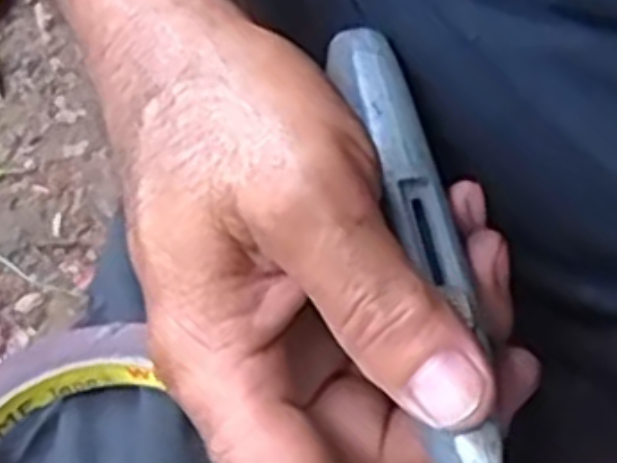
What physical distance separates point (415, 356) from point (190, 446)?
104 millimetres

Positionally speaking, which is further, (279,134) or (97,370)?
(97,370)

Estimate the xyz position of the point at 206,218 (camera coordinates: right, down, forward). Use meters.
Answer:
(-0.021, -0.003, 0.228)

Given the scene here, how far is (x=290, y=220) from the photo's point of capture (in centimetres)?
22.0

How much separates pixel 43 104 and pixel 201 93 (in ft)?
2.192

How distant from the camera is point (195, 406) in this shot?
0.771ft

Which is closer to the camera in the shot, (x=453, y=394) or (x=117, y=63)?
(x=453, y=394)

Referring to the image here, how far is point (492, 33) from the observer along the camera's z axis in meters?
0.268

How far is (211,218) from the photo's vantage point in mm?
228

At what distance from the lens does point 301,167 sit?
220mm

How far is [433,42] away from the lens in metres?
0.293

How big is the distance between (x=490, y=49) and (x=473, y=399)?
0.309 feet

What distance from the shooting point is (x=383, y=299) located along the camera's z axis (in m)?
0.222

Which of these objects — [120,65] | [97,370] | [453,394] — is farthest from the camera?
[97,370]

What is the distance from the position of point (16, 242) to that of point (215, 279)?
60.0cm

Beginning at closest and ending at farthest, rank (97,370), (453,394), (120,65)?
(453,394)
(120,65)
(97,370)

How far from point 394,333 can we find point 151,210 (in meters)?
0.059

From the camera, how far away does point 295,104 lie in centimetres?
22.9

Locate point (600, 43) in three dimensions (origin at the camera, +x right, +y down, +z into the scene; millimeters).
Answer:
(69, -44, 260)

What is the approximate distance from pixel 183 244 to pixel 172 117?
0.029m

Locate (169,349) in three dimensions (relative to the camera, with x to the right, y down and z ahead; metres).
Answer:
(-0.030, 0.026, 0.238)

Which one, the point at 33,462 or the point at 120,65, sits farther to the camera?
the point at 33,462

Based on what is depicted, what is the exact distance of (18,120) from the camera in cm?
86.6
